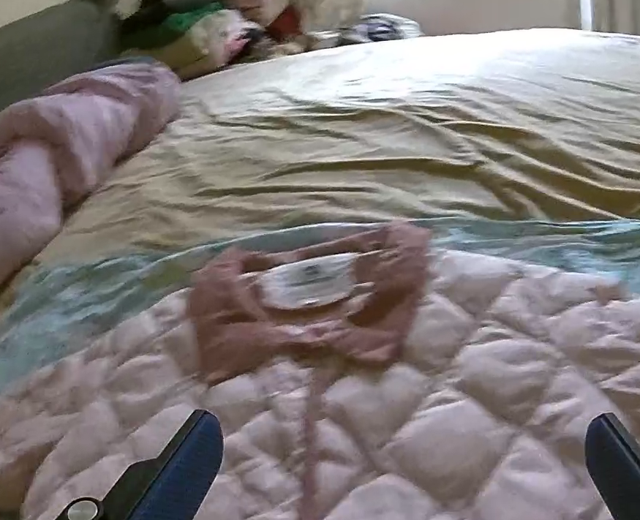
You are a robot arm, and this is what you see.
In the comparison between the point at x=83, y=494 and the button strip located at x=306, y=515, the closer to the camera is the button strip located at x=306, y=515.
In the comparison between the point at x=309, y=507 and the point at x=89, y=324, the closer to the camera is the point at x=309, y=507.
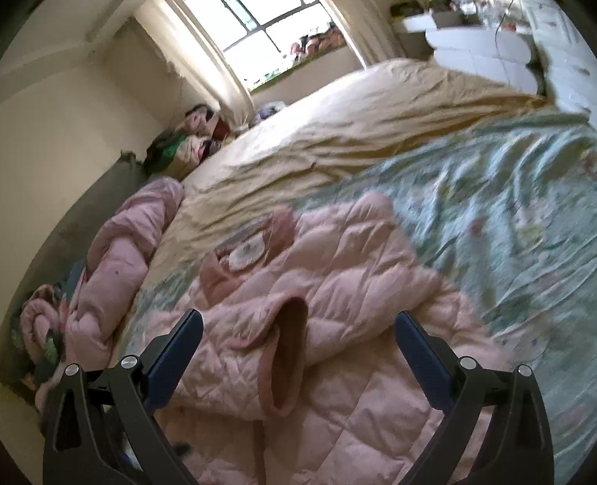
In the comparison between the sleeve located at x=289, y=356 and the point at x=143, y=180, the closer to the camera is the sleeve located at x=289, y=356.
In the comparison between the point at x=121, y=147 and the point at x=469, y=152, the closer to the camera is the point at x=469, y=152.
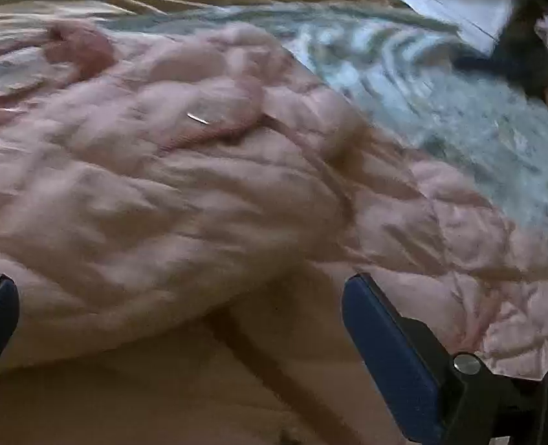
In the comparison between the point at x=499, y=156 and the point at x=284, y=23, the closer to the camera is the point at x=499, y=156.
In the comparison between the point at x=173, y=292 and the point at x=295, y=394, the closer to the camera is the point at x=173, y=292.
